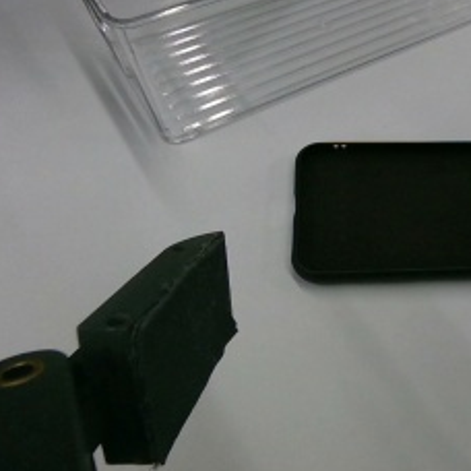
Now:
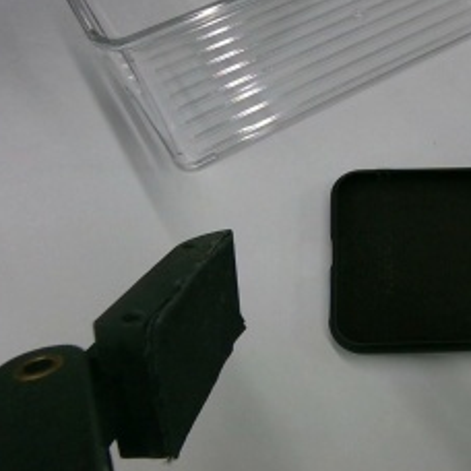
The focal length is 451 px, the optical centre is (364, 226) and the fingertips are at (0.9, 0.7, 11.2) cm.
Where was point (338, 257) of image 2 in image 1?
[300, 210]
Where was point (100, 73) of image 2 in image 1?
[96, 63]
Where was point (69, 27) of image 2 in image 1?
[70, 25]
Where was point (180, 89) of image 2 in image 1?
[168, 80]
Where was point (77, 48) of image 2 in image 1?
[75, 45]
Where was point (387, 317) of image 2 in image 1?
[340, 255]
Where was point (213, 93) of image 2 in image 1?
[196, 84]
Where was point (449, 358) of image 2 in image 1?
[391, 286]
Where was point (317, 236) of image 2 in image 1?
[283, 195]
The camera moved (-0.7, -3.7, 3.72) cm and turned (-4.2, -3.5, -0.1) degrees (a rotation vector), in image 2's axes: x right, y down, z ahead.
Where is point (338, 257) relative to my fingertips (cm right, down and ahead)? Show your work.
Match in image 1: (300, 210)
Lens distortion: small
With the camera's turn undone = (300, 210) rotated by (4.2, 3.5, 0.1) degrees = (328, 177)
Shift in y = 177 - 257 = -80 px
Pixels from centre = 177 - 226 = -49 px
Depth = (focal length * move down - pixels from centre * move ahead) / shift = (451 * (-3.7) - (-49) * 3.72) / (-80) = (-1668.7 - (-182.28)) / (-80) = -1486.42 / (-80) = 18.6 cm
Right of the camera = (x - centre x) * depth / focal length = (338 - 364) * 18.6 / 451 = -1.1 cm
Down from the camera = (y - centre y) * depth / focal length = (257 - 226) * 18.6 / 451 = 1.3 cm
Offset = (right, down, depth) - fingertips = (-1.1, 1.3, 18.6) - (0.9, 0.7, 11.2) = (-2.0, 0.6, 7.4) cm
Is that point where the fingertips would close? no
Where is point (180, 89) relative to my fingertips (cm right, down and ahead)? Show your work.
Match in image 1: (168, 80)
Lens distortion: small
With the camera's turn undone = (168, 80) rotated by (4.2, 3.5, 0.1) degrees = (196, 46)
Shift in y = 46 - 89 = -43 px
Pixels from centre = 46 - 226 = -180 px
Depth = (focal length * move down - pixels from centre * move ahead) / shift = (451 * (-3.7) - (-180) * 3.72) / (-43) = (-1668.7 - (-669.6)) / (-43) = -999.1 / (-43) = 23.2 cm
Right of the camera = (x - centre x) * depth / focal length = (180 - 364) * 23.2 / 451 = -9.5 cm
Down from the camera = (y - centre y) * depth / focal length = (89 - 226) * 23.2 / 451 = -7.0 cm
Offset = (right, down, depth) - fingertips = (-9.5, -7.0, 23.2) - (0.9, 0.7, 11.2) = (-10.4, -7.7, 12.0) cm
Is that point where the fingertips would close? no
